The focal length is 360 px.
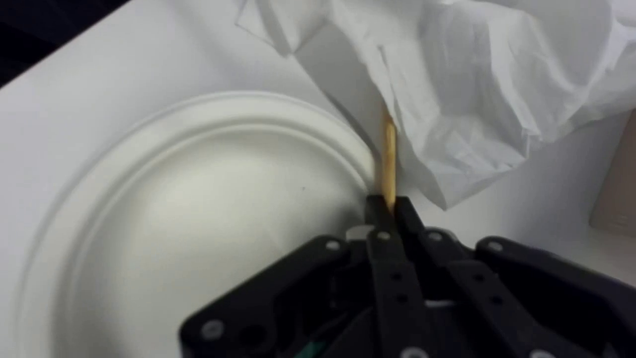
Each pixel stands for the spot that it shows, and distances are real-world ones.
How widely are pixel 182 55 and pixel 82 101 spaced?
0.048m

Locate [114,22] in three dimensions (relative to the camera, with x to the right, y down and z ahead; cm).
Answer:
(-9.1, -7.0, 16.1)

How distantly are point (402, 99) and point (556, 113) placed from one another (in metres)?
0.063

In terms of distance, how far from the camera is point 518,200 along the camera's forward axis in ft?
0.688

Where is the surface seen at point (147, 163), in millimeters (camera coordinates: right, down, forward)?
(-75, -7, 158)

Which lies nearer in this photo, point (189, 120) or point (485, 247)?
point (485, 247)

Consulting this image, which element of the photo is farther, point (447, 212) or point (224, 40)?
point (447, 212)

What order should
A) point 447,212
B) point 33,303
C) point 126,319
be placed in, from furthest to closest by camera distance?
1. point 447,212
2. point 126,319
3. point 33,303

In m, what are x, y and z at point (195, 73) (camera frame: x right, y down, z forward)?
(-0.059, -0.050, 0.170)

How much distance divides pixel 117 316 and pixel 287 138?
0.379 feet

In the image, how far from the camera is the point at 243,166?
175mm

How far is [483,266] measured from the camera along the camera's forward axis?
102 mm

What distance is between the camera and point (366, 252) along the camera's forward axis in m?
0.121

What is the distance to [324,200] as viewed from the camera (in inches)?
7.25

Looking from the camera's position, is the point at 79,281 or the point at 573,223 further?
the point at 573,223

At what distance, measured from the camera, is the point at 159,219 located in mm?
171

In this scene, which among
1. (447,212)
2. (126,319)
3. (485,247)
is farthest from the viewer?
(447,212)

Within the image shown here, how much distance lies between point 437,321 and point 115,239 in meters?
0.141

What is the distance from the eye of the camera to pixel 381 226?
0.137 metres

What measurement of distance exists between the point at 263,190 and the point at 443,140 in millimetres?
88

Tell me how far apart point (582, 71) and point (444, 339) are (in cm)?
13.1

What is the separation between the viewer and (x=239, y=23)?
0.561 ft

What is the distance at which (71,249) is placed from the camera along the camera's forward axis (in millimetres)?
152
